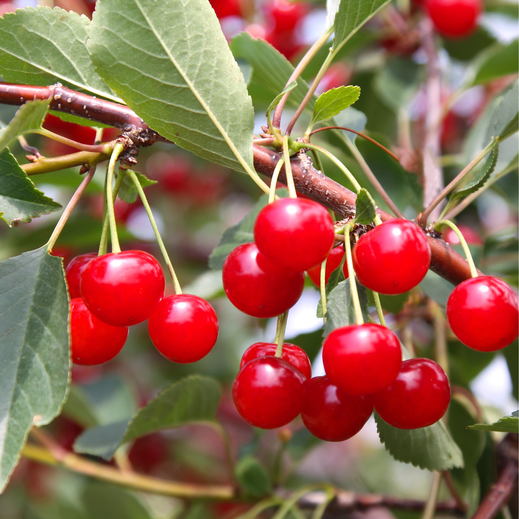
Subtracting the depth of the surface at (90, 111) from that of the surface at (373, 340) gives -4 centimetres.
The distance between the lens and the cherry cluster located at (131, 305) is 19 centimetres.
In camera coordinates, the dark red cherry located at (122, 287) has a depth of 18 centimetres.
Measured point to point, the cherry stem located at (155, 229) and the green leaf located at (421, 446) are 9 centimetres apart.
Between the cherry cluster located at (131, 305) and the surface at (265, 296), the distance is 3 centimetres.
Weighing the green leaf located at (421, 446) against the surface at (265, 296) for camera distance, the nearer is the surface at (265, 296).
